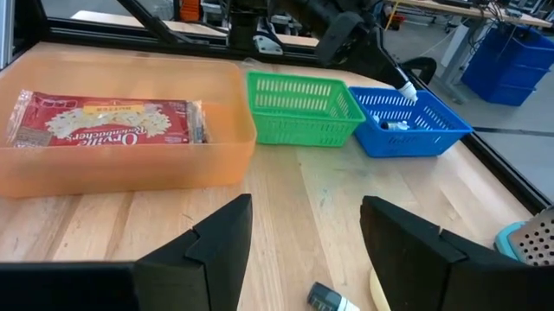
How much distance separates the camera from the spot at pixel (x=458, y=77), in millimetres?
2831 mm.
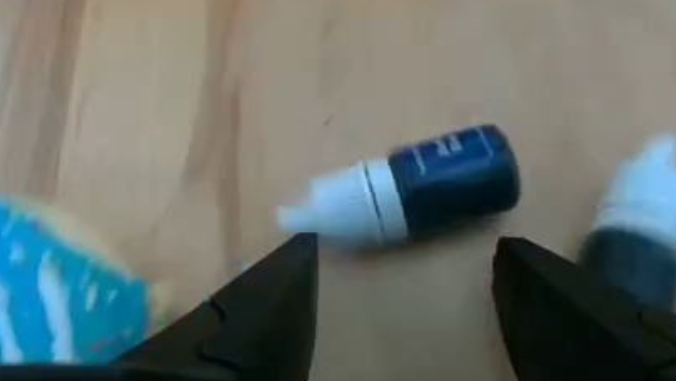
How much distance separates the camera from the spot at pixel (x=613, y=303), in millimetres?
73 mm.
